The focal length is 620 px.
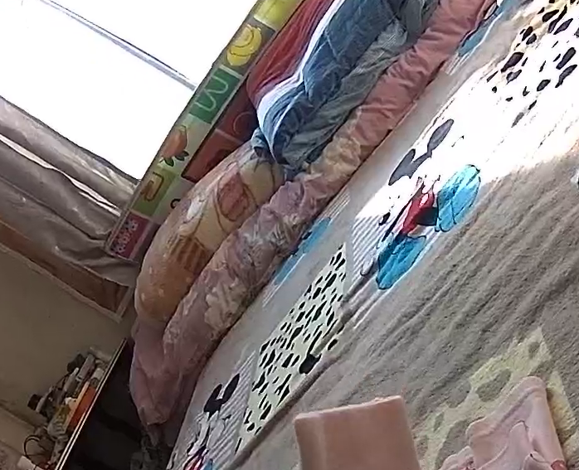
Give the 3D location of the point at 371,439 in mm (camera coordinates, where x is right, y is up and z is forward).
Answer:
(18, -45, 131)

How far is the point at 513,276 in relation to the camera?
442 millimetres

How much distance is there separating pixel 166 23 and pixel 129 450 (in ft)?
5.070

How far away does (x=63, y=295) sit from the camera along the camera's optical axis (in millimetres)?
2072

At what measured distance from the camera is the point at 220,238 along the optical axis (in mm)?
1467

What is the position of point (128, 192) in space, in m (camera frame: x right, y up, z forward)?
(-0.483, 0.138, 1.837)

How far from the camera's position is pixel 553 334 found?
36.4 centimetres

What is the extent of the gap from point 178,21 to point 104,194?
22.23 inches

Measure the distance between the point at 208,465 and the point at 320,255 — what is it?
0.403m

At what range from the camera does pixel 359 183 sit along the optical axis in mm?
1153

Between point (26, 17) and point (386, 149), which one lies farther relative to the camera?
point (26, 17)

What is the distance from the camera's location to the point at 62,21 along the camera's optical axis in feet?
5.600

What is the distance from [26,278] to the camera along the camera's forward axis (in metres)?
2.059

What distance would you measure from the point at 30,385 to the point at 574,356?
229.3 cm

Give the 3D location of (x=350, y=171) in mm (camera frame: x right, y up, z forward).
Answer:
(120, 130, 1237)

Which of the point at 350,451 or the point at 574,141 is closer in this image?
the point at 350,451

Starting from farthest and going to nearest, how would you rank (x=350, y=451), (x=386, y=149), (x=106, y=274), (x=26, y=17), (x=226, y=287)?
1. (x=106, y=274)
2. (x=26, y=17)
3. (x=226, y=287)
4. (x=386, y=149)
5. (x=350, y=451)

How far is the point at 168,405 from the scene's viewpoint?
1.559m

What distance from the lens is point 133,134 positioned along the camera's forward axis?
1823 mm

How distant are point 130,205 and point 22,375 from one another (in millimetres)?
919

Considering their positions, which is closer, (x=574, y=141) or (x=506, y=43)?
(x=574, y=141)

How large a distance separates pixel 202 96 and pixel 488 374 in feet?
4.746

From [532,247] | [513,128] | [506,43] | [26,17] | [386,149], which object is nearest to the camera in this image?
[532,247]
